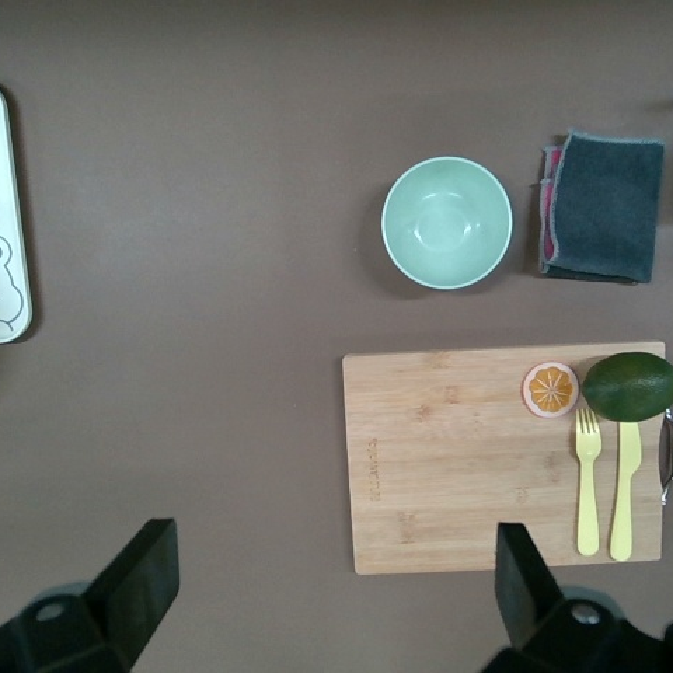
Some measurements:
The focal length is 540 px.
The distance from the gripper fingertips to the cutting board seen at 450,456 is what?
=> 41.6cm
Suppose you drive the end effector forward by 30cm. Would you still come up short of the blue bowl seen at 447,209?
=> yes
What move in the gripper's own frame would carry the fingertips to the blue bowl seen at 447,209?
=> right by 8.4cm / up by 14.3cm / forward by 38.9cm
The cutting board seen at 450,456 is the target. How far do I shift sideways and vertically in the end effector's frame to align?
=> right by 9.0cm / down by 10.9cm
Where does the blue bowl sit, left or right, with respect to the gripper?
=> right
